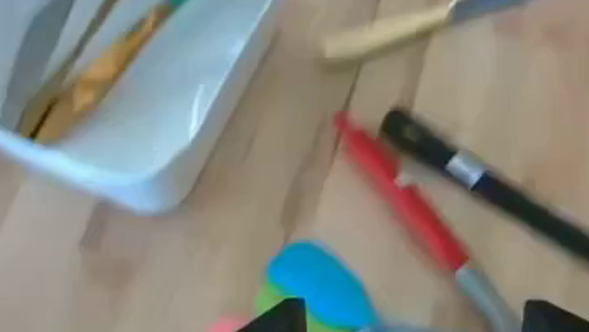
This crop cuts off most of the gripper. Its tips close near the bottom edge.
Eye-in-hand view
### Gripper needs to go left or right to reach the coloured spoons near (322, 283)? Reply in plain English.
In this image, the coloured spoons near (322, 283) sits on the gripper's left.

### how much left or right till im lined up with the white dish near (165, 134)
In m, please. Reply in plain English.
Taken left-right from the claw, the white dish near (165, 134) is located 0.139 metres to the left.

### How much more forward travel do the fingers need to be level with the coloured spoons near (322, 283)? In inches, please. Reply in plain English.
The along-axis distance from the fingertips to the coloured spoons near (322, 283) works out to 7.9 inches.

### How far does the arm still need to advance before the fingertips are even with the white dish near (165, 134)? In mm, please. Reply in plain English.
Moving straight along its axis, the tool tip reaches the level of the white dish near (165, 134) after 241 millimetres.

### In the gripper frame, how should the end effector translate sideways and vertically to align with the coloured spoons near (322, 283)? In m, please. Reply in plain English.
To center the coloured spoons near (322, 283) on the tool axis, the gripper moves 0.039 metres to the left and 0.089 metres down.

